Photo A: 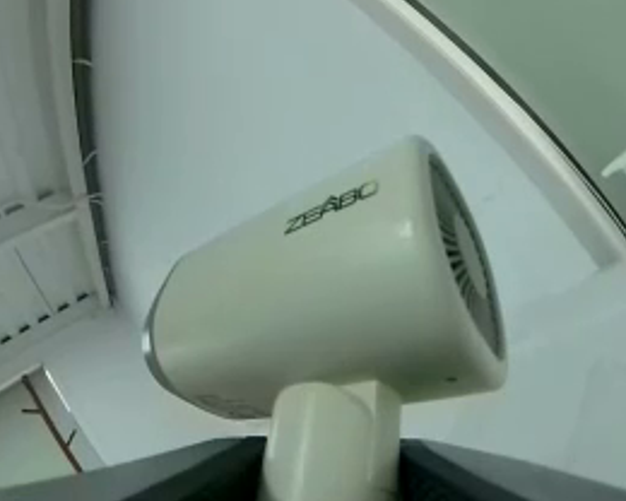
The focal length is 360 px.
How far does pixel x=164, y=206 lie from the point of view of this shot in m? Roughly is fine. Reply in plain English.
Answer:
1.63 m from the camera.
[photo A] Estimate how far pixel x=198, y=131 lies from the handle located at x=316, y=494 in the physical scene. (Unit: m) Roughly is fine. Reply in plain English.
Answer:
~1.20 m
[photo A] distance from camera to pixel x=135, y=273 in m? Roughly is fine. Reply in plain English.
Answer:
Maybe 2.68 m.
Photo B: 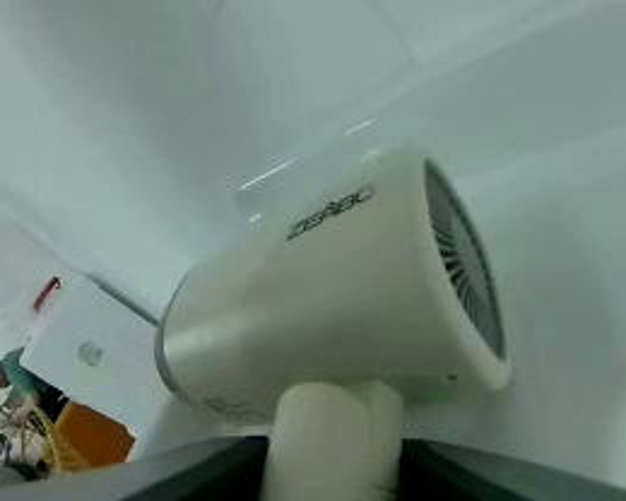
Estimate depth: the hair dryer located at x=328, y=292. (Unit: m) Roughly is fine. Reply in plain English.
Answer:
Around 0.08 m.
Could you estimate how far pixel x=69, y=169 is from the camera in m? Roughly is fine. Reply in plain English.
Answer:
It's about 0.46 m away.
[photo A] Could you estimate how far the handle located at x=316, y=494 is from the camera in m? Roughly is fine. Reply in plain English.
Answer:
About 0.08 m.
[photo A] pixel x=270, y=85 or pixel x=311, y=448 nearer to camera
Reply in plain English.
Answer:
Pixel x=311, y=448 is nearer the lens.
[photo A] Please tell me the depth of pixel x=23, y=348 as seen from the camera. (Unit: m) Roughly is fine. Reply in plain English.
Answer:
Somewhere near 3.35 m.
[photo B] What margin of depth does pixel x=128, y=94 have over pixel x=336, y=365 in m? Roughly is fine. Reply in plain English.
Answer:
by 0.21 m
